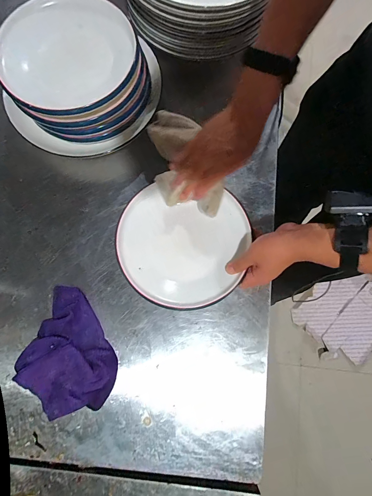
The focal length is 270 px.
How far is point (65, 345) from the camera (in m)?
0.45
